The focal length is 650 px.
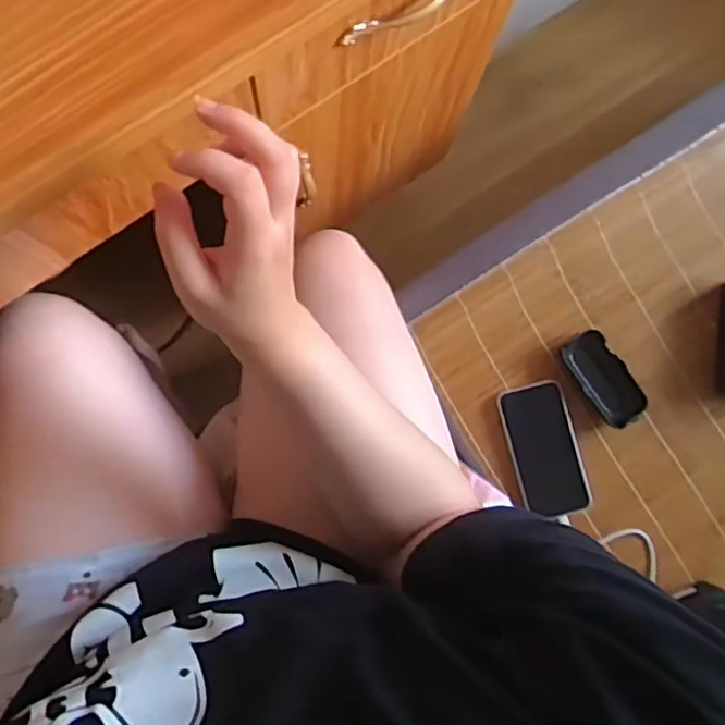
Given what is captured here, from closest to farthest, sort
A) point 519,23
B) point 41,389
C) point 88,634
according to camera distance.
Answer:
1. point 88,634
2. point 41,389
3. point 519,23

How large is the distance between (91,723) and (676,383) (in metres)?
0.67

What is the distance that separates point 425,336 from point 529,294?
0.13m

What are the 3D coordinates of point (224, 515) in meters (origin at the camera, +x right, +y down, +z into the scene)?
(-0.130, 0.145, 0.619)

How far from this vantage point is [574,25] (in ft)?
3.90

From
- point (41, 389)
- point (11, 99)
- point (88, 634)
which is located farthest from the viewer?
point (41, 389)

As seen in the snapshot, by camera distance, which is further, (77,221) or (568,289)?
(568,289)

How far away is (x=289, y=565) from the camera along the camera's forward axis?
1.651 ft

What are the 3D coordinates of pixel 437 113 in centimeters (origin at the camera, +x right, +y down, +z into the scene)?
(9.1, -30.4, 79.9)

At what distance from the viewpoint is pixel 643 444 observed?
746mm

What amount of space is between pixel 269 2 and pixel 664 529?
0.67m

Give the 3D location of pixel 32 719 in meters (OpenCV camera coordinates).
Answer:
(-0.168, 0.181, 0.333)

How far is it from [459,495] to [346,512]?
87 millimetres

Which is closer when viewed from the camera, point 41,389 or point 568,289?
point 41,389

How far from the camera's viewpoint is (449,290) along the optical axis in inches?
28.55

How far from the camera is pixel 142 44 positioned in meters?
0.39

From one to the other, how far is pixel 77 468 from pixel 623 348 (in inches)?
22.88

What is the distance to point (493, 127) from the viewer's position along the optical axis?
4.423 ft

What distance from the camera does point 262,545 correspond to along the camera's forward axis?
0.51m

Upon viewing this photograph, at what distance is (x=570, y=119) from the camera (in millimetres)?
1217

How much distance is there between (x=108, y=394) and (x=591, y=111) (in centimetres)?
101.4

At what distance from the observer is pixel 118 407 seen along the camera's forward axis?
569 millimetres

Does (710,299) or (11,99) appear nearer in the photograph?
(11,99)
